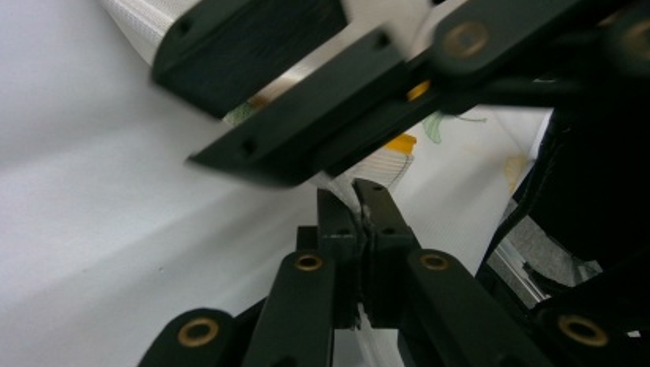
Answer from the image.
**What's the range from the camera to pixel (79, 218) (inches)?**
4.1in.

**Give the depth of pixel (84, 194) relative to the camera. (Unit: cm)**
10.8cm.

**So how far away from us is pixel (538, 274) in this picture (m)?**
1.287m.

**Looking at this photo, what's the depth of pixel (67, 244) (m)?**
0.100m.

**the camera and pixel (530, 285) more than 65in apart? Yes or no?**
No.

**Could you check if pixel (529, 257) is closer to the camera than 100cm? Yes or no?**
No.

